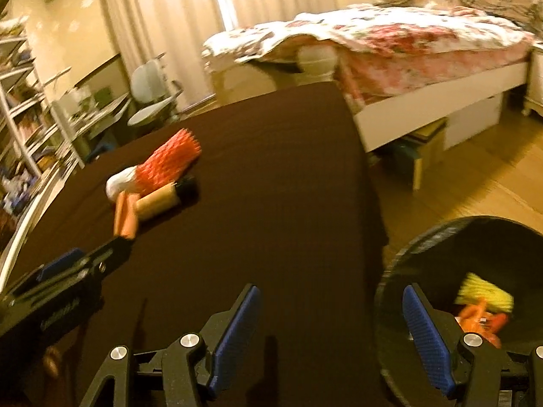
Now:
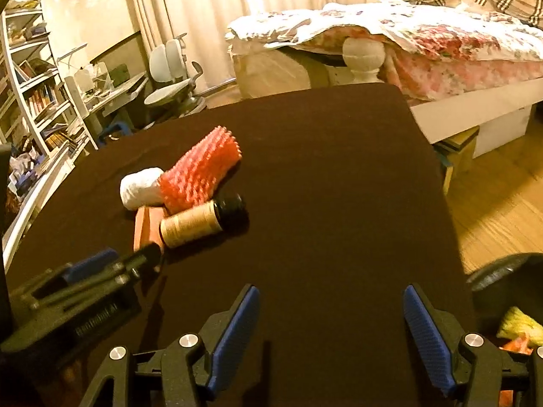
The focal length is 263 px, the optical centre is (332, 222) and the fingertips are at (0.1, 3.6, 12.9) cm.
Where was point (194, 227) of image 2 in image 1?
[159, 201]
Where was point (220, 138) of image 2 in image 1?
[182, 137]
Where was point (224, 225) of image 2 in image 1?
[181, 198]
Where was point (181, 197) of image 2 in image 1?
[150, 183]
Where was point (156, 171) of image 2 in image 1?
[133, 168]
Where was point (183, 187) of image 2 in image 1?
[152, 175]
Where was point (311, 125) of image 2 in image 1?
[258, 123]
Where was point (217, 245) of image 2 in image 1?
[177, 213]
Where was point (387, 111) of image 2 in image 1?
[323, 107]
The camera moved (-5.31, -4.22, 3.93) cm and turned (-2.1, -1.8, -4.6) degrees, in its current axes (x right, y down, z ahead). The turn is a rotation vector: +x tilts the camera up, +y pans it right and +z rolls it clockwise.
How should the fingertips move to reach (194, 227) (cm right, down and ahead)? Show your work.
Match in image 1: (159, 201)
Lens distortion: too large to triangulate
Estimated depth ≈ 16.7 cm
Right of the camera ≈ -9.8 cm
Down from the camera ≈ 0.3 cm
Offset = (right, down, depth) − fingertips = (-9.8, 0.3, 16.7) − (0.1, 3.6, 12.9) = (-9.9, -3.3, 3.8) cm
Is that point where the fingertips would close? no
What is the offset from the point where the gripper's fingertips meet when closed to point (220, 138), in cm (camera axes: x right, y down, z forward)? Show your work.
Match in image 1: (182, 137)
Lens distortion: too large to triangulate
Estimated depth ≈ 21.3 cm
Right of the camera ≈ -10.2 cm
Down from the camera ≈ -7.6 cm
Offset = (right, down, depth) − fingertips = (-10.2, -7.6, 21.3) − (0.1, 3.6, 12.9) = (-10.3, -11.2, 8.4) cm
Is that point where the fingertips would close? no
